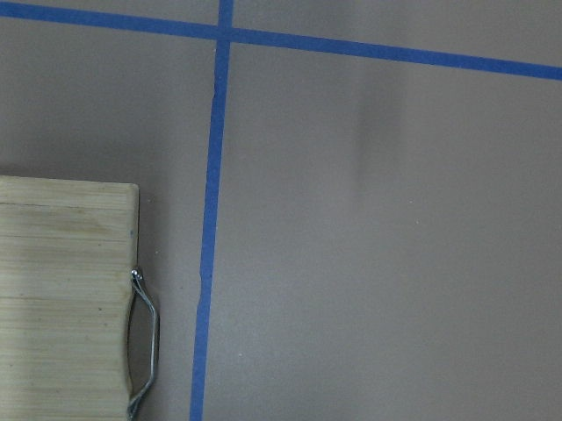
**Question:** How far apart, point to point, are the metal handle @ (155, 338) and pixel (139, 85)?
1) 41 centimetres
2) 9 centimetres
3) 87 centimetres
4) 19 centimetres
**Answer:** 4)

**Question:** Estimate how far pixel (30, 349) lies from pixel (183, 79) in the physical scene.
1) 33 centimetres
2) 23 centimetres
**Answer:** 2)

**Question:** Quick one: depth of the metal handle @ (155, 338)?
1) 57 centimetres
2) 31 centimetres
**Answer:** 2)

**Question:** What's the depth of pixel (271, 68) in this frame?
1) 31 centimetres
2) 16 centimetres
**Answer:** 1)

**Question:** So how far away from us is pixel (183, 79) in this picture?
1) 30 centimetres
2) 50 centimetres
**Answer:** 1)

